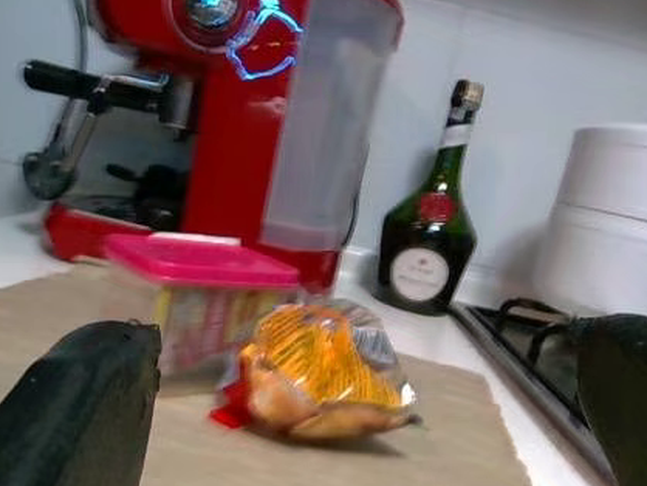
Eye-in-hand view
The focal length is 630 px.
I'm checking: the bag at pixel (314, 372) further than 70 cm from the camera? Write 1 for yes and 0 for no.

0

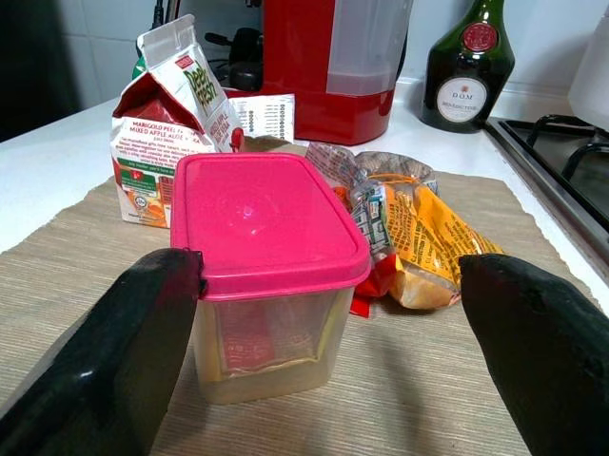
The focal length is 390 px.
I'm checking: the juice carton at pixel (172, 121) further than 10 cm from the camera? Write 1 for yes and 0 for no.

1

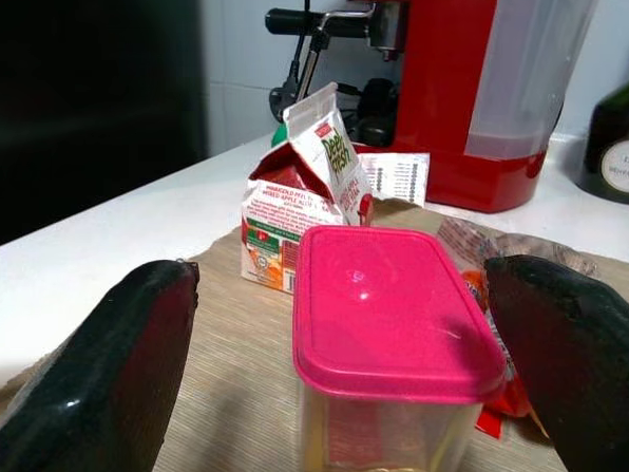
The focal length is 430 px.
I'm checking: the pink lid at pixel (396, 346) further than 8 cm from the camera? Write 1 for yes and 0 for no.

1

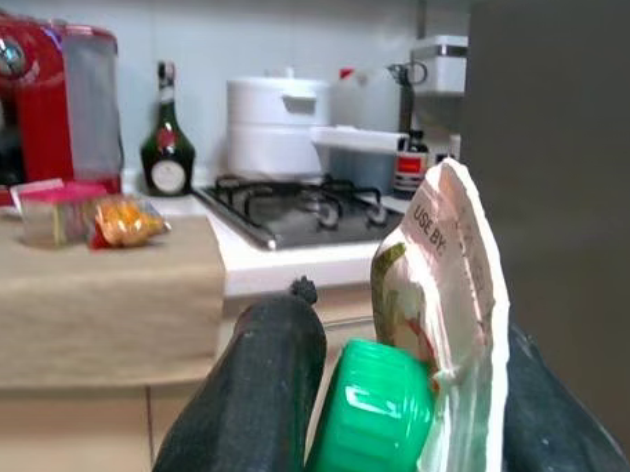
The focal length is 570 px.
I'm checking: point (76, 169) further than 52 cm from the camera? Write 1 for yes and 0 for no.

1

